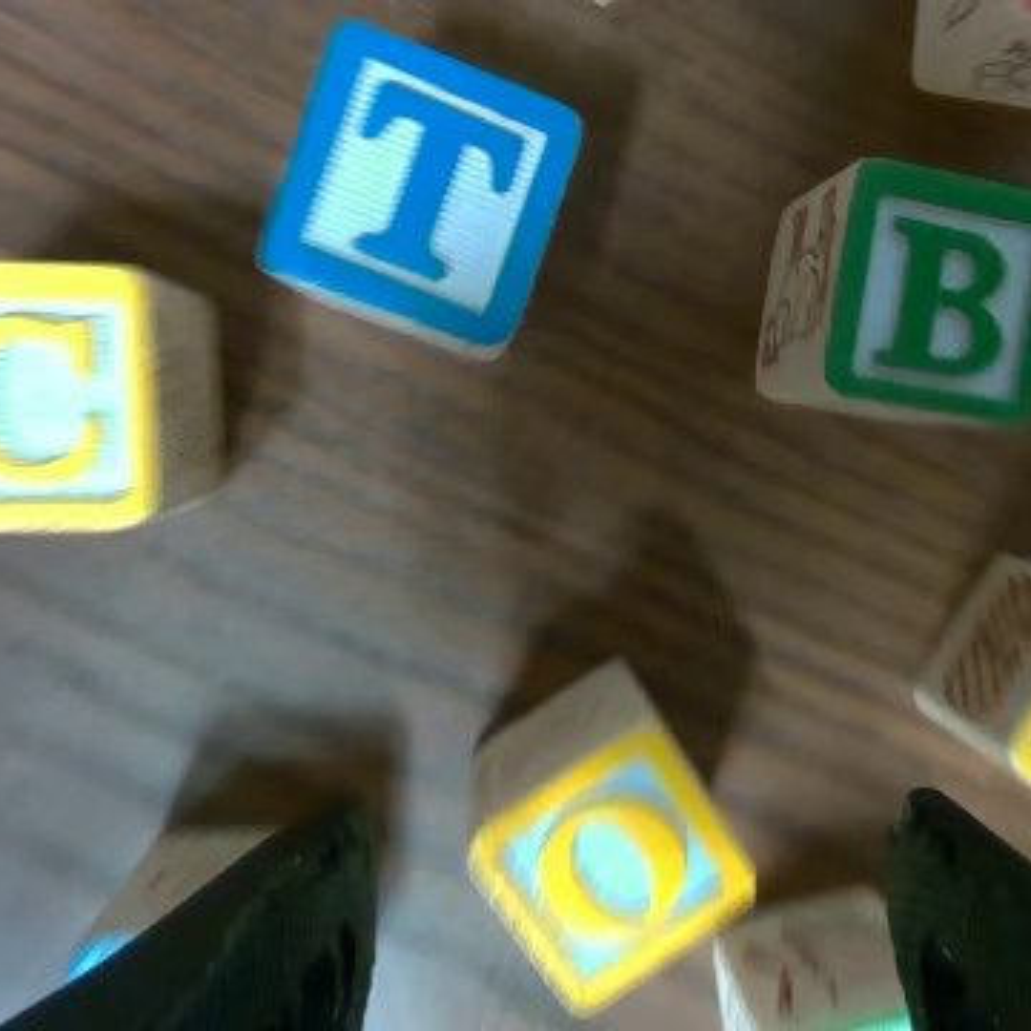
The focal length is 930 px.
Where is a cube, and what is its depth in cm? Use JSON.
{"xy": [608, 863], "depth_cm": 12.1}
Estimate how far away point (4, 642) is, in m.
0.134
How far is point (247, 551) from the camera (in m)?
0.138
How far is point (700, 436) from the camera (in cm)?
14.7
